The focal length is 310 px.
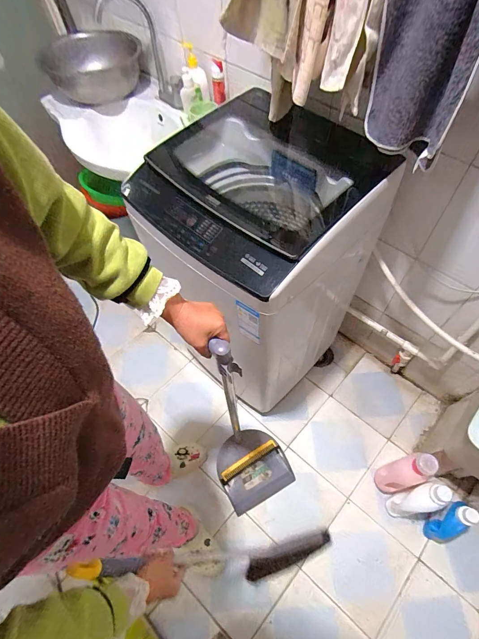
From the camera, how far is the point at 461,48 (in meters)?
0.490

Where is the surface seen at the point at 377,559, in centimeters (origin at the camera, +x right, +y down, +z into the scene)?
(52.2, 90.4, 101.9)

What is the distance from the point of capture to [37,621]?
310mm

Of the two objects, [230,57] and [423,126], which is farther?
[230,57]

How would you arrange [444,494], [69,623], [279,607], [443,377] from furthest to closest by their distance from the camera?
[443,377], [279,607], [444,494], [69,623]

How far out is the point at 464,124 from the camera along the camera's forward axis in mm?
715

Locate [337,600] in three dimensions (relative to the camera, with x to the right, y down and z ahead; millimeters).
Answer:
(364, 1037, 993)

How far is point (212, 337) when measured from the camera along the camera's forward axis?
54.7cm

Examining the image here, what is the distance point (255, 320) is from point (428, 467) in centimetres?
72.5

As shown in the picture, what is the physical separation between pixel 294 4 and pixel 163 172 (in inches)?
15.44

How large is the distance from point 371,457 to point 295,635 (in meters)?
0.679

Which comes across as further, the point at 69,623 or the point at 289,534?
the point at 289,534

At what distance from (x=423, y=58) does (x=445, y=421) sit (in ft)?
3.995

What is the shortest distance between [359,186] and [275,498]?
1.088 meters

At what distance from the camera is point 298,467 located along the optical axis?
46.81 inches

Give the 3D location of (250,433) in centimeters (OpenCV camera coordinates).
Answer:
(4.9, 45.5, 116.9)

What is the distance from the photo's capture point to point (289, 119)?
842 mm

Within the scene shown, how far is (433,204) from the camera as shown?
34.52 inches

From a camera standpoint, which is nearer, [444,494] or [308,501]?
[444,494]

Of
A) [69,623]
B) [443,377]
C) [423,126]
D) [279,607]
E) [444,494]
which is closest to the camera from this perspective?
[69,623]

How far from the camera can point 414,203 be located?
915 millimetres

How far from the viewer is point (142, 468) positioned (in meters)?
0.909

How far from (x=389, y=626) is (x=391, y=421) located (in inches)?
29.11
